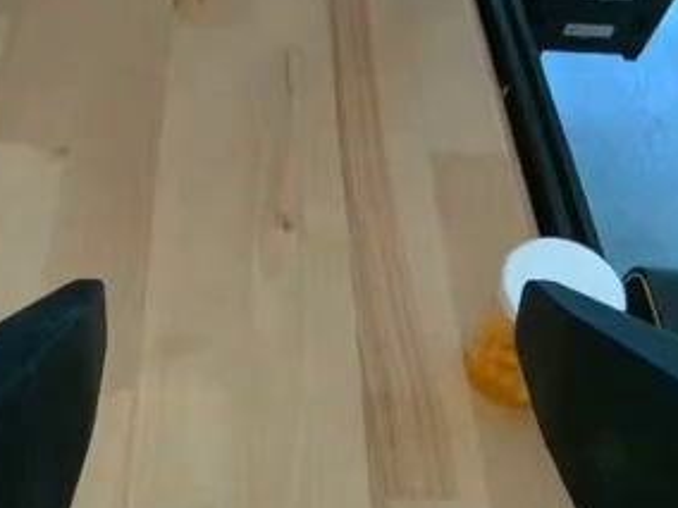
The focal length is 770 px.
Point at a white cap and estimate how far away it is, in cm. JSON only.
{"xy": [552, 258], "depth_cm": 29.4}
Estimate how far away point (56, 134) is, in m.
0.405
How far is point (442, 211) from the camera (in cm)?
38.9
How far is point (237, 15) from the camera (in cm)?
47.2
